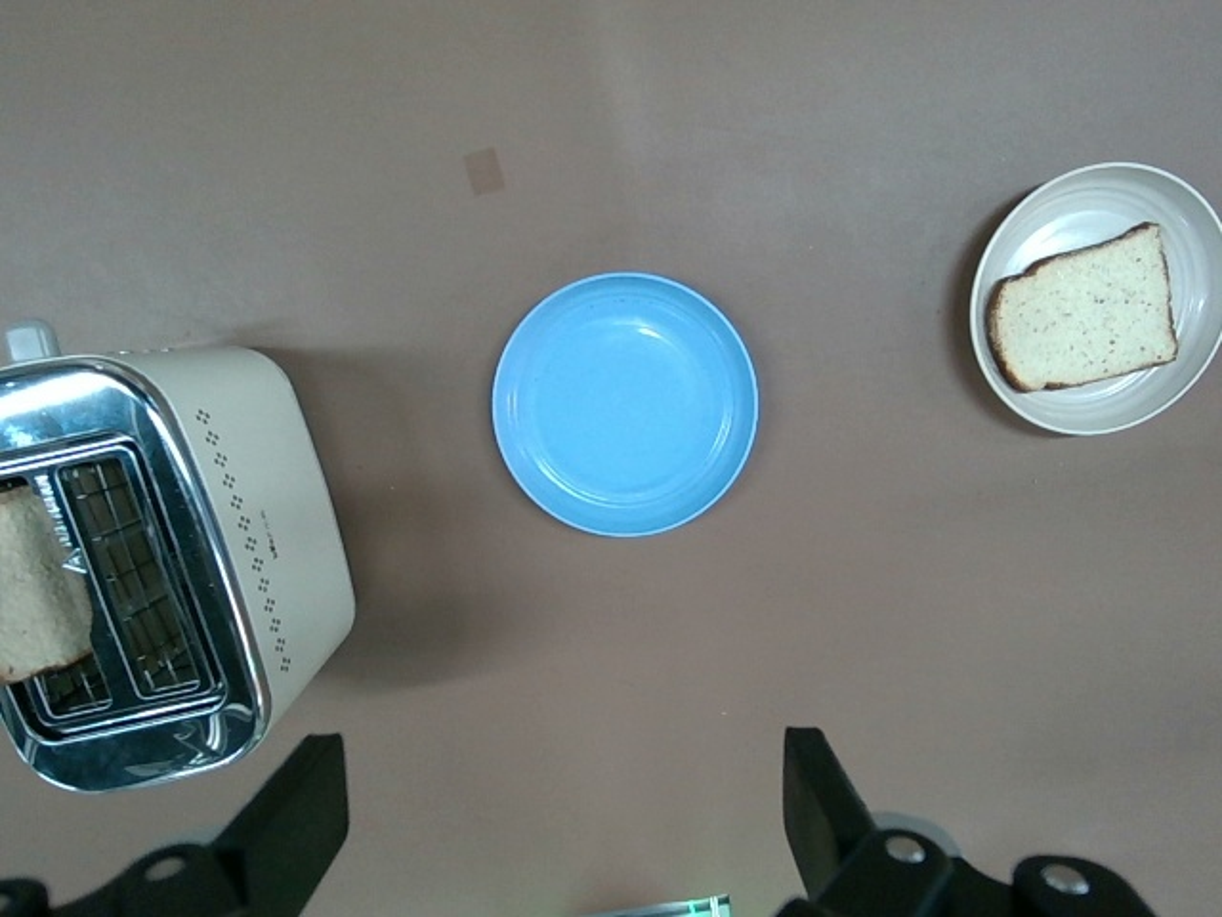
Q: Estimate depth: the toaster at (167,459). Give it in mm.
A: 394
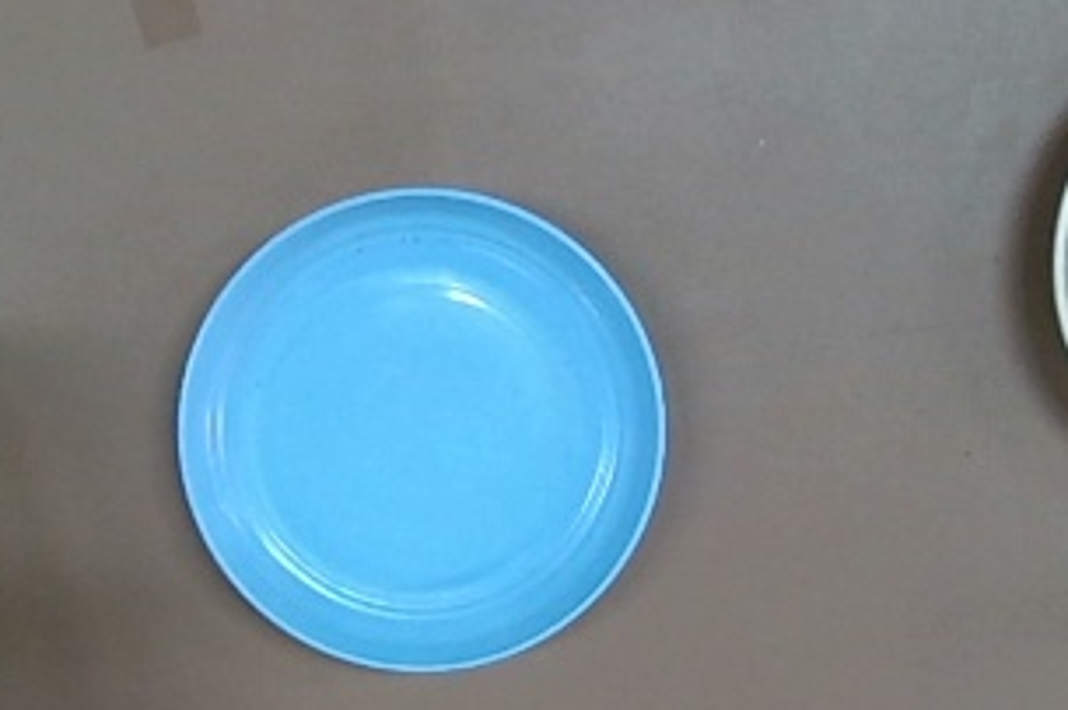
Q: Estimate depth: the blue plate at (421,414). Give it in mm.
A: 569
